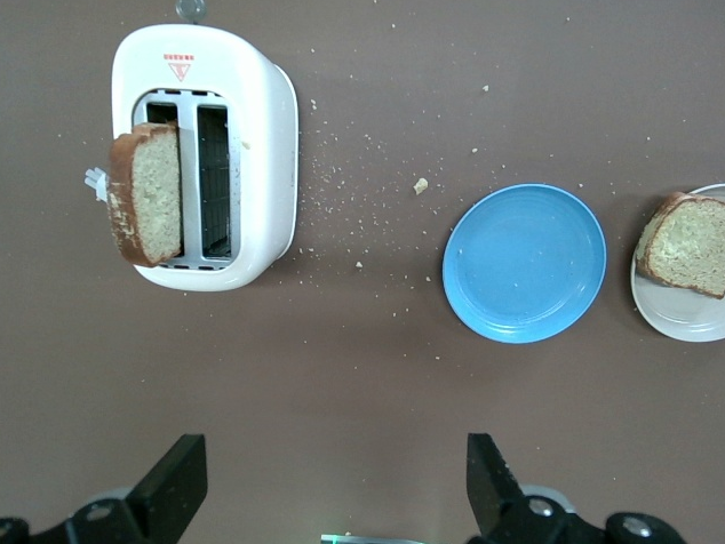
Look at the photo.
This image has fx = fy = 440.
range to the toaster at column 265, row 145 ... 37.6 centimeters
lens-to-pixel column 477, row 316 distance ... 55.7 centimeters
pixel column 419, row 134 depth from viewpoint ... 51.7 centimeters
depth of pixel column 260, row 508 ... 65.1 centimeters
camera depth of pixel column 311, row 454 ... 62.6 centimeters
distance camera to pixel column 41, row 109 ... 51.2 centimeters
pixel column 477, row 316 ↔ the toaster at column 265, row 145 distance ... 33.3 centimeters
